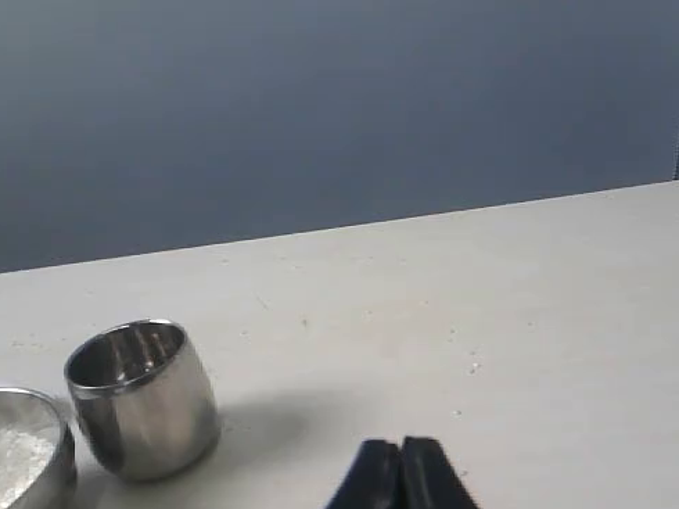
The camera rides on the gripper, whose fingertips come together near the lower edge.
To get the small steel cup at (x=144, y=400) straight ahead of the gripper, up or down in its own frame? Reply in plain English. In the end effector's frame, the vertical direction toward the small steel cup at (x=144, y=400) is down.
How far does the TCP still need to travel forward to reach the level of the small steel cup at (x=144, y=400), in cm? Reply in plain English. To be level with the small steel cup at (x=144, y=400), the gripper must still advance 22.7cm.
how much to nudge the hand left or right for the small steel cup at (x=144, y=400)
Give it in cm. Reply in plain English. The side offset from the fingertips to the small steel cup at (x=144, y=400) works out to 13.6cm to the left.
